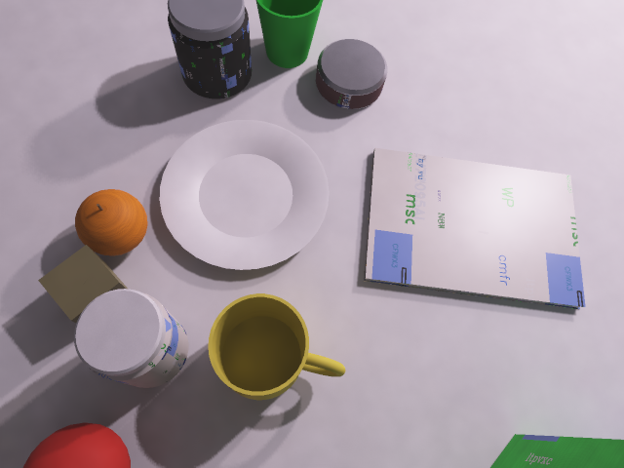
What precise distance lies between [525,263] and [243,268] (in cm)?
30.1

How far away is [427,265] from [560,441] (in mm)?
194

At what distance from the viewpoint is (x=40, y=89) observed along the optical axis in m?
0.55

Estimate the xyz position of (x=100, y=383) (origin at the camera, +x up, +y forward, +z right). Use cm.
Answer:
(-14.0, 43.4, -19.7)

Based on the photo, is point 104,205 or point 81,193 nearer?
point 104,205

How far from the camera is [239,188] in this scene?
516 mm

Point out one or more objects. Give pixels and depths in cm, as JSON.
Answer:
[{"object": "book", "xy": [473, 229], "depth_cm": 51.1}, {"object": "mug", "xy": [263, 347], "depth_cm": 45.3}]

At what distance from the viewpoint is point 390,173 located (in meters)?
0.53

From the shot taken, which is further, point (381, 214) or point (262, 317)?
point (381, 214)

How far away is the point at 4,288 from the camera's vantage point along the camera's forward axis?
460mm

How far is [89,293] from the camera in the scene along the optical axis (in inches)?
16.30

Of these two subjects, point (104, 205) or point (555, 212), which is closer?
point (104, 205)

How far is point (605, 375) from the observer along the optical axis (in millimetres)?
472

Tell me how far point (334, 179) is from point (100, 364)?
0.31 metres

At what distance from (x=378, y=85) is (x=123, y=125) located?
0.991ft

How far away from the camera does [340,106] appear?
56.5 cm

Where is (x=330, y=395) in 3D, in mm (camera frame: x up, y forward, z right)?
(-155, 445, 17)

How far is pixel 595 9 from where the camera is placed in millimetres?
671
